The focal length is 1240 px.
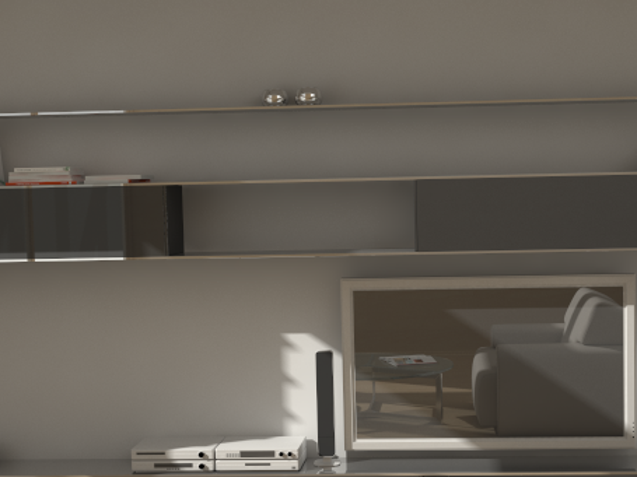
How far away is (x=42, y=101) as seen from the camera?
5401 mm

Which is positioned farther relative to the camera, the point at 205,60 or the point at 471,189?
the point at 205,60

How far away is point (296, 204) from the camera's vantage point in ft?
17.4

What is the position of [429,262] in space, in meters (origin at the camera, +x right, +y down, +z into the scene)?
(0.47, 0.10, 5.25)

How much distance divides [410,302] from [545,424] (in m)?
0.76

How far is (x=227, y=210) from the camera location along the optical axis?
534 centimetres

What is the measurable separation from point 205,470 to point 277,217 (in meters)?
1.11

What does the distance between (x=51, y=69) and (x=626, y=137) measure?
8.06ft

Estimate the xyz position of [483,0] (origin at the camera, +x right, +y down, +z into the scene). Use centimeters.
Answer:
(69, -99, 517)

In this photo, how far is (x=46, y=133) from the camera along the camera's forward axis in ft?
17.7

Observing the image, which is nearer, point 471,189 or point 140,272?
point 471,189

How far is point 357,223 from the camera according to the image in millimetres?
5274

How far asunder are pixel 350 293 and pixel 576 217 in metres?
0.99

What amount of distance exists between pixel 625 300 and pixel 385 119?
4.10 ft

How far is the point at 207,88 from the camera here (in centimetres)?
532

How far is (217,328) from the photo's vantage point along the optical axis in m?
5.36

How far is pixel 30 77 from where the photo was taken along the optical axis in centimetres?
540

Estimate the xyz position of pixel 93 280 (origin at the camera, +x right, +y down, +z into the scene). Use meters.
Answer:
(-0.97, 0.18, 5.41)

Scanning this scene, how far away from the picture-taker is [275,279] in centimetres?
533

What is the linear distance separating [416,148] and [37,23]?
5.60 feet

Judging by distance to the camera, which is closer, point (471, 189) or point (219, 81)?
point (471, 189)
